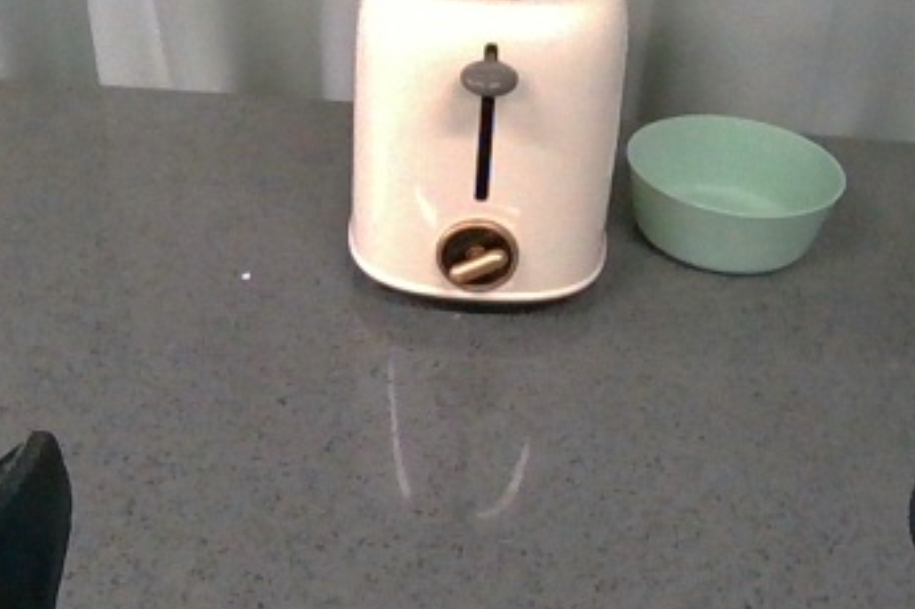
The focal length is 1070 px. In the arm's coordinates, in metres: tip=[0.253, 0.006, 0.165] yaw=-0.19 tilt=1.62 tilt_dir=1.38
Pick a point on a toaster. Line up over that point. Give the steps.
Toaster: pixel (485, 73)
Going straight down, the gripper lands: below the image
Offset right in the image ≈ 0.037 m
Offset up in the image ≈ 0.357 m
Image right, in the arm's axes = (cos(yaw), sin(yaw)) = (cos(-0.19), sin(-0.19)) = (0.982, -0.189)
Image up, in the arm's axes = (-sin(yaw), cos(yaw)) = (0.189, 0.982)
Move = offset right · image right + offset up · image up = 0.037 · (0.982, -0.189) + 0.357 · (0.189, 0.982) = (0.104, 0.344) m
Goal = tip + move = (0.253, 0.006) + (0.104, 0.344) = (0.357, 0.350) m
Distance to move = √(0.104² + 0.344²) = 0.359 m
Lined up before the move (within 0.02 m)? 0.359 ≥ 0.02, so no
